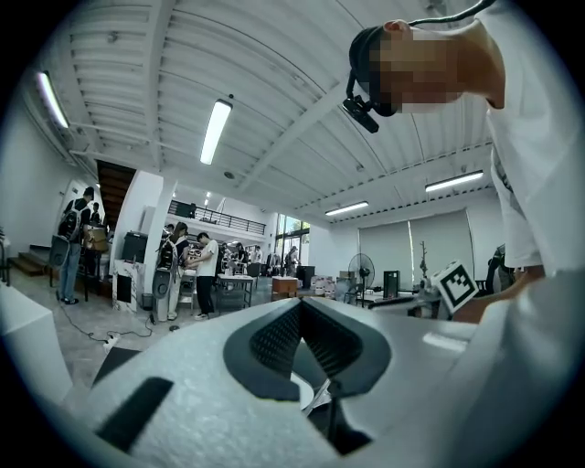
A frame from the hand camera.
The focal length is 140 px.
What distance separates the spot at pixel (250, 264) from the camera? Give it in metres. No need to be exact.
3.83 metres

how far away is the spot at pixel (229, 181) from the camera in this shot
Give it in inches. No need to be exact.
120 inches

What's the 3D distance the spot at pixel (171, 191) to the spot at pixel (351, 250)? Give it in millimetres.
5437 millimetres

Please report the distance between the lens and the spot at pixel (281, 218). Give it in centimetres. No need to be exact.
573 centimetres

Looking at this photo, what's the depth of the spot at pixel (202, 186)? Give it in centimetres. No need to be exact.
282 centimetres

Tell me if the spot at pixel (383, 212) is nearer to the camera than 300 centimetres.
no

